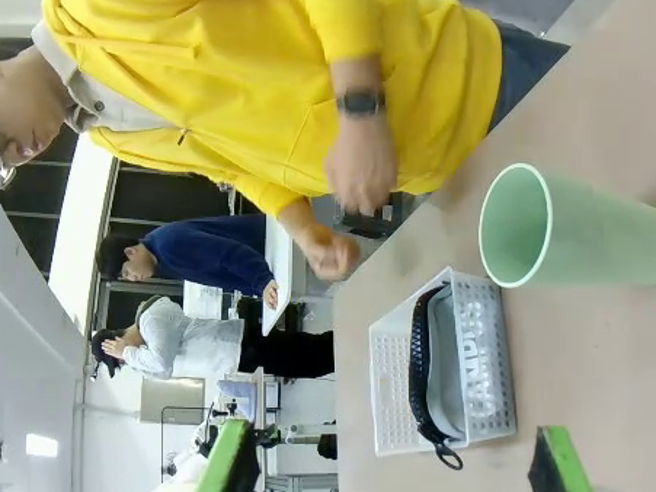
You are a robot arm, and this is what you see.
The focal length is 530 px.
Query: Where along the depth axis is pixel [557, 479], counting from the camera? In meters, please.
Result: about 0.10m
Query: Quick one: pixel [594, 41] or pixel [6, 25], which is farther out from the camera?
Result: pixel [6, 25]
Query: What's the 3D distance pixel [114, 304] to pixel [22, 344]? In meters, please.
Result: about 2.12m
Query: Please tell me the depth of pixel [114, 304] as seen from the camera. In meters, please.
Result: about 5.67m
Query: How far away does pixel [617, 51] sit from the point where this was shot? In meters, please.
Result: about 0.45m
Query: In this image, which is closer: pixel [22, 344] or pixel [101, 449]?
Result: pixel [22, 344]
